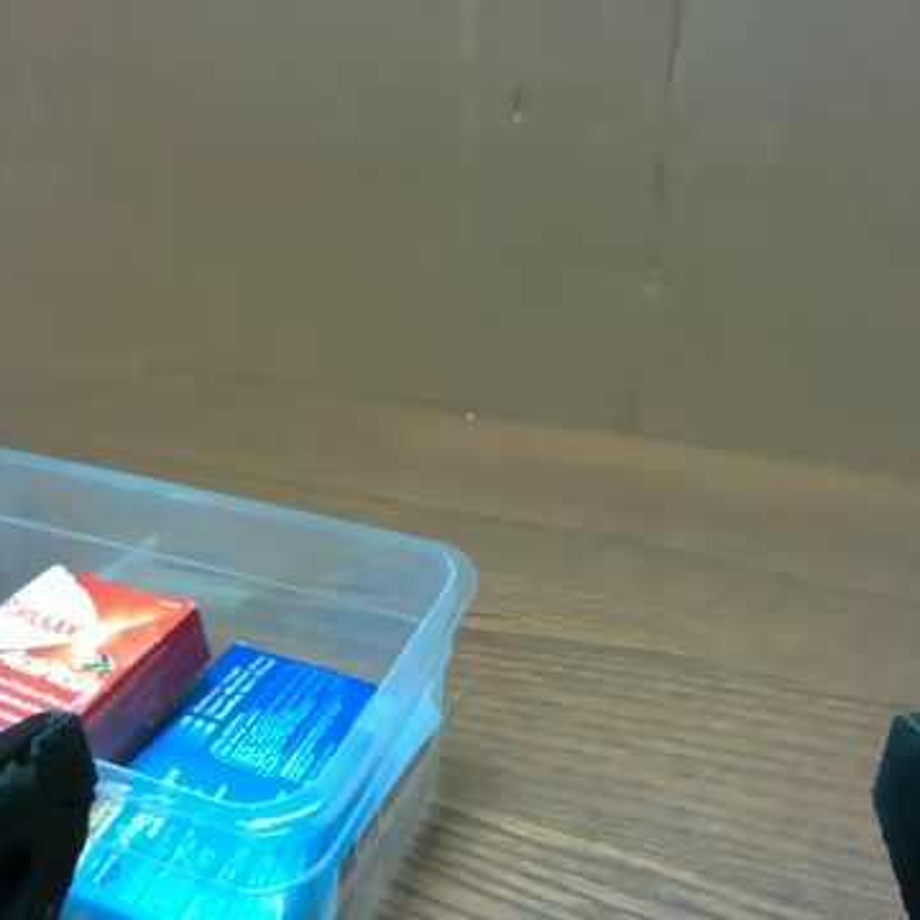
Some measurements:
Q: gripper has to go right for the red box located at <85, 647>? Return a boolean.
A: false
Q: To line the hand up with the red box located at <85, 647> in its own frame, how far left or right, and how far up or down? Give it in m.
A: left by 0.133 metres, down by 0.105 metres
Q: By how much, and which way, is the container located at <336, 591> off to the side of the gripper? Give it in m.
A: left by 0.054 metres
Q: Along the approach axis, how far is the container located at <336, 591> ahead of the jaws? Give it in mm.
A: around 199 millimetres
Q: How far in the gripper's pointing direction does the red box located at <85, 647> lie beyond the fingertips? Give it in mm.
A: around 156 millimetres
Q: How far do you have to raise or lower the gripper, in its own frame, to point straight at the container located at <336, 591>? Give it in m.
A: down by 0.110 metres
